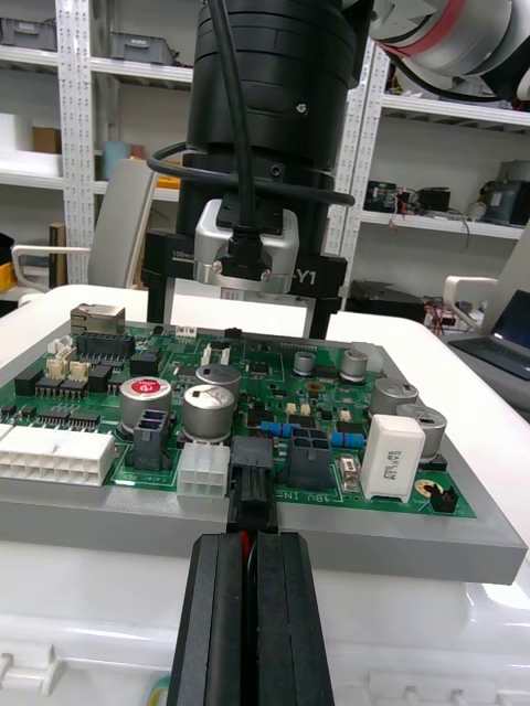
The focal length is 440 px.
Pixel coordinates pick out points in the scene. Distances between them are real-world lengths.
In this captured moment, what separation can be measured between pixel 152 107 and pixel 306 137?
2.699 meters

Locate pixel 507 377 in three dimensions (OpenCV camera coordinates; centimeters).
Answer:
(77.1, 8.3, 134.9)

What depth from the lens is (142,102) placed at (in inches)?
97.48

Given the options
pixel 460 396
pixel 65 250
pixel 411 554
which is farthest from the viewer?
pixel 65 250

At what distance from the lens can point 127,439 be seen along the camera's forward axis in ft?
0.505

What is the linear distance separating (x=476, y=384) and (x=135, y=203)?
83.5 cm

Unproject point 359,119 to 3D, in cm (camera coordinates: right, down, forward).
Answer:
(48.2, -114.3, 211.6)

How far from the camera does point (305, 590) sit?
8.8 cm

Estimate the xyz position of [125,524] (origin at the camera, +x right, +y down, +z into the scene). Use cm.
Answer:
(-3.9, 4.9, 12.2)

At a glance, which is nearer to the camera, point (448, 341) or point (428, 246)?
point (448, 341)

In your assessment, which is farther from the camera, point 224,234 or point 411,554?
point 224,234

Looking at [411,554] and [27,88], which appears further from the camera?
[27,88]

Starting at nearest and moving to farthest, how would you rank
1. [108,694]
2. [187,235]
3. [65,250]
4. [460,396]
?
[108,694] → [187,235] → [460,396] → [65,250]

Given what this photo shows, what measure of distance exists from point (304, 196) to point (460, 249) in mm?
2943

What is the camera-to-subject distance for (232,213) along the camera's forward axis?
0.182 m

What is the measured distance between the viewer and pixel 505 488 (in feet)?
1.281

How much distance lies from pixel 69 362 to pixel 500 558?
18.3 centimetres

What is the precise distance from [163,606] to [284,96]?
227 millimetres

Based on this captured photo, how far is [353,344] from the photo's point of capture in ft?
0.863

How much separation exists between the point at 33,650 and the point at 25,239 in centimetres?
299.7

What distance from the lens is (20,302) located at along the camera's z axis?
0.849m

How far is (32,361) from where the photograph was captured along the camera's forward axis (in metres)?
0.204

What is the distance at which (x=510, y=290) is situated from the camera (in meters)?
1.647
